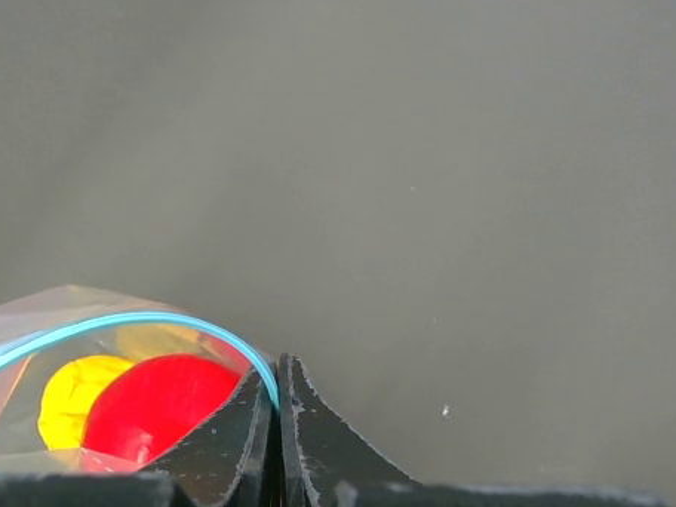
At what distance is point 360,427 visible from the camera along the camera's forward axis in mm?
366

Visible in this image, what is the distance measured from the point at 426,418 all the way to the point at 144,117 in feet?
1.004

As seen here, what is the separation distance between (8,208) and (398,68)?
0.317 metres

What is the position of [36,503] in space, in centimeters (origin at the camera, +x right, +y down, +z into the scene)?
(-1.7, 1.4, 3.1)

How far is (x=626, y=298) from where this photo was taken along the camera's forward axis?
40.0 cm

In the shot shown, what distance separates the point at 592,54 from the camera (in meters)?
0.475

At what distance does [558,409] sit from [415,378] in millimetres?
91

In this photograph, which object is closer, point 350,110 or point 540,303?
point 540,303

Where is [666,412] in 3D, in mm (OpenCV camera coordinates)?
(205, 100, 373)

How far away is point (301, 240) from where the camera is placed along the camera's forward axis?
0.412m

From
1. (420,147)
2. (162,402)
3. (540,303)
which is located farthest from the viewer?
(420,147)

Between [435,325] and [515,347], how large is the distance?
0.175 feet

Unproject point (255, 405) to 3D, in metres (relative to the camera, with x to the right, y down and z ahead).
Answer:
(-0.015, 0.028, 0.104)

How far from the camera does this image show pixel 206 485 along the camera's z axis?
0.224 ft

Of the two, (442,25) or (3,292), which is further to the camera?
(442,25)

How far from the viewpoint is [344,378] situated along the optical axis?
1.238 feet

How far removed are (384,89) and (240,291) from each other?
19.4 centimetres

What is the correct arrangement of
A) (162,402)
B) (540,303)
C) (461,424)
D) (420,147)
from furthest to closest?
(420,147)
(540,303)
(461,424)
(162,402)

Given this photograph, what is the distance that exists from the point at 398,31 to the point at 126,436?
384mm

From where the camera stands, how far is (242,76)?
1.521 feet

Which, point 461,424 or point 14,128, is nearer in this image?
point 461,424

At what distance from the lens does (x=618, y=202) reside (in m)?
0.427

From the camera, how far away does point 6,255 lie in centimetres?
40.4
